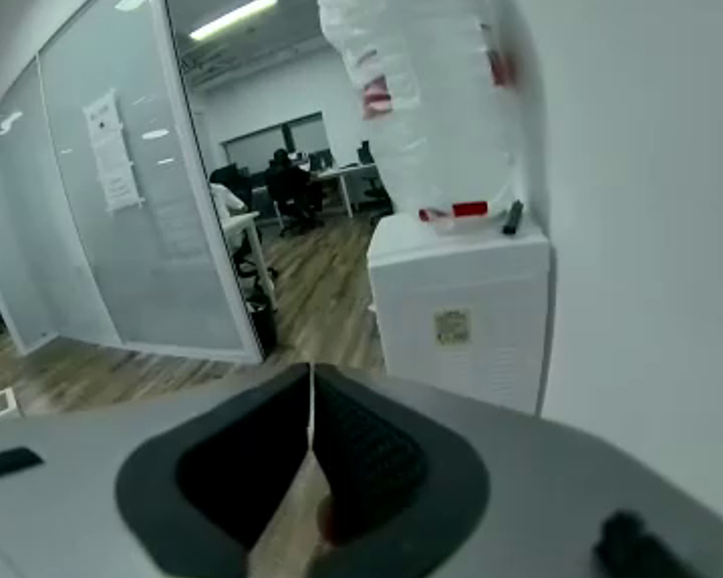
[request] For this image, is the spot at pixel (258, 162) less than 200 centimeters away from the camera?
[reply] No
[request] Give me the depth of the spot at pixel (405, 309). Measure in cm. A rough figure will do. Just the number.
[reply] 51
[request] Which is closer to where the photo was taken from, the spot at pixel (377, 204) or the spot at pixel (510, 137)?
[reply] spot at pixel (510, 137)
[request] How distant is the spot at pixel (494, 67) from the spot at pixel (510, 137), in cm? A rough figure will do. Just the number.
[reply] 11
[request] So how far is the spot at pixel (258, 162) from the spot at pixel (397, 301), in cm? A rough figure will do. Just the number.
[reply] 471
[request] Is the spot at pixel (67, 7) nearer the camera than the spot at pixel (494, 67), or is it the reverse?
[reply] spot at pixel (494, 67)
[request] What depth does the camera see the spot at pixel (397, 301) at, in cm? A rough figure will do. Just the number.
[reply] 51
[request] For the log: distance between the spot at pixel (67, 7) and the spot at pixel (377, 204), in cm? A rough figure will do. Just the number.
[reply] 425
